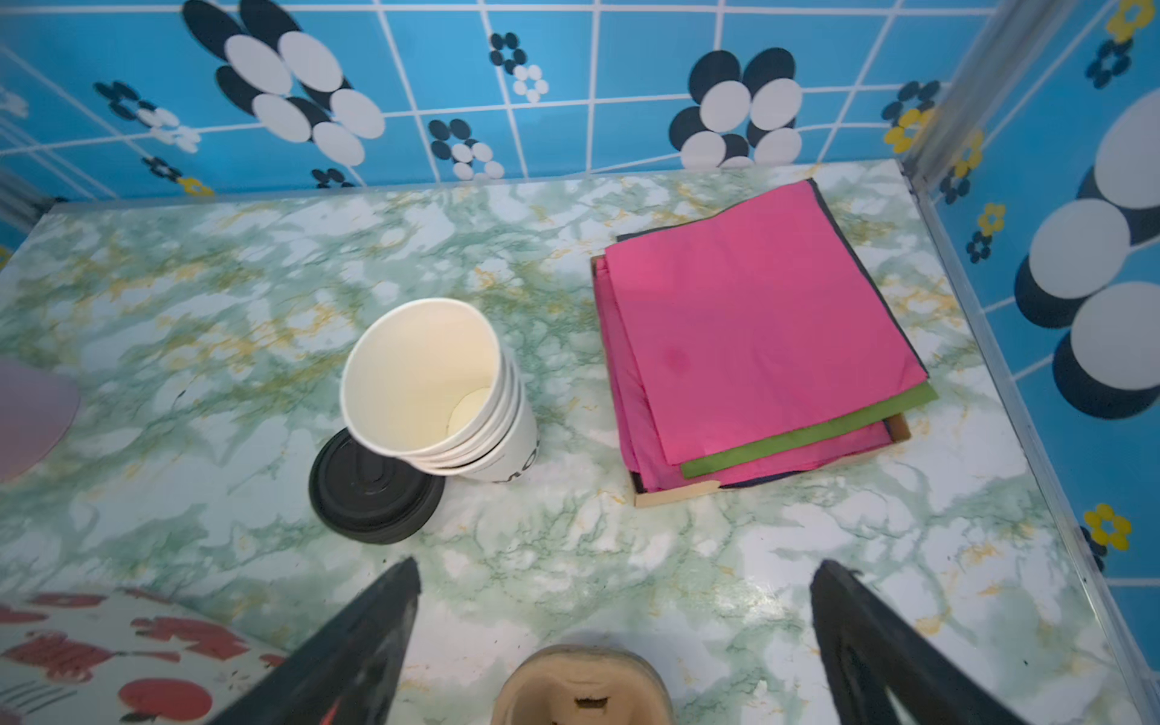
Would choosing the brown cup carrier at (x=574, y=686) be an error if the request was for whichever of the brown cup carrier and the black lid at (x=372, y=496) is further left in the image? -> yes
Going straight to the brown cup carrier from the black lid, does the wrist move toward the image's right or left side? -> right
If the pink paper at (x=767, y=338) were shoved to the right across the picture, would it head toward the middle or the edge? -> the edge
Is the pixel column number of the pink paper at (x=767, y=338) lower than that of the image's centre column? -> no
